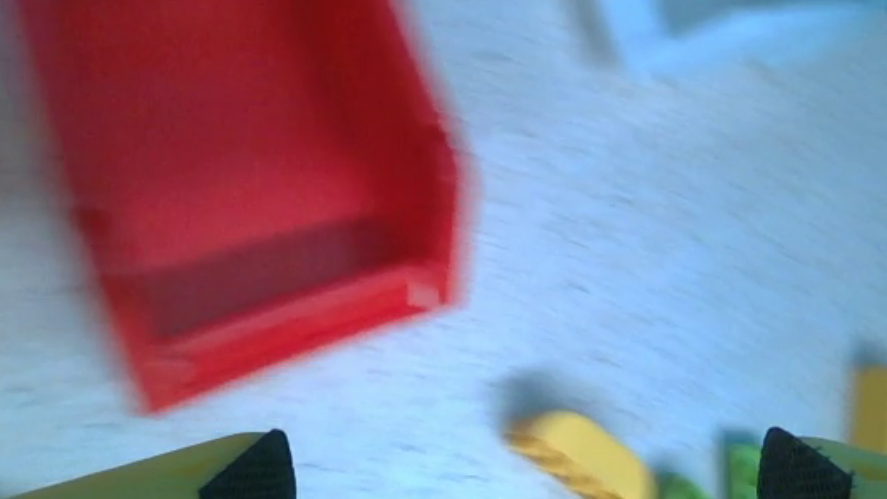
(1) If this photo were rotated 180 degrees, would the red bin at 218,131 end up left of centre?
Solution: no
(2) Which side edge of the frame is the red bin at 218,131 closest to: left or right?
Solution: left
